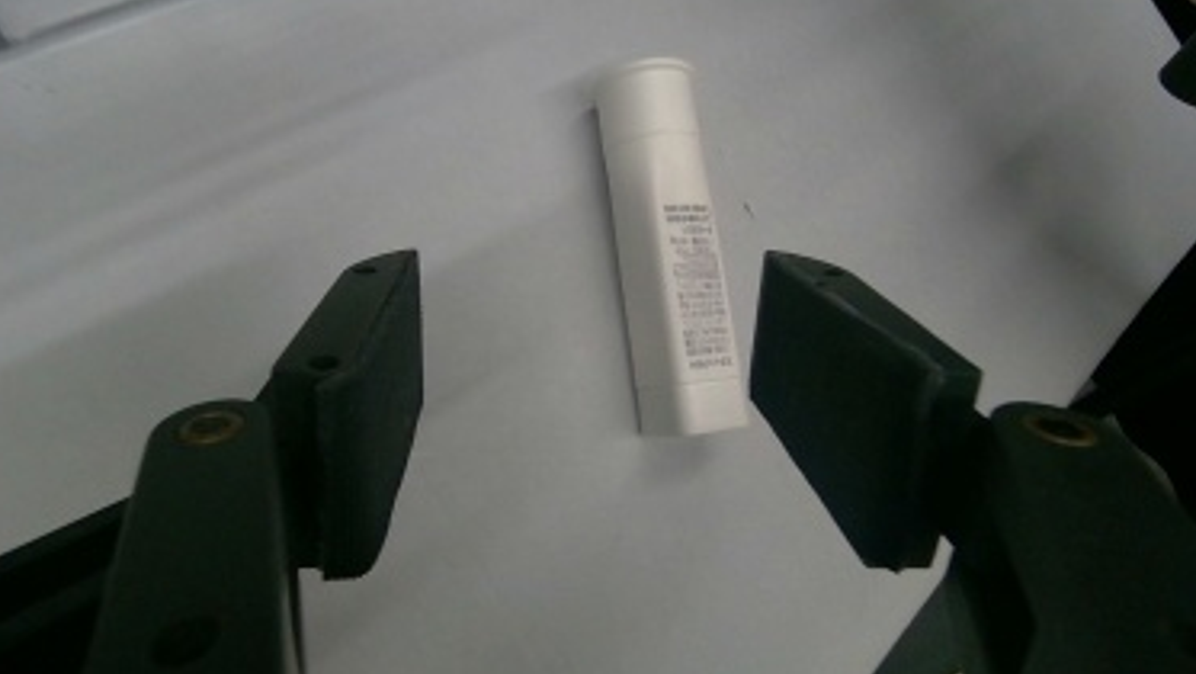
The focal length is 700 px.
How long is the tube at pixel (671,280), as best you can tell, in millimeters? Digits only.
95

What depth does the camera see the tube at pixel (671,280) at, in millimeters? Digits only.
170

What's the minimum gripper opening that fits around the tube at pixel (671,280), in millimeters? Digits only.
25

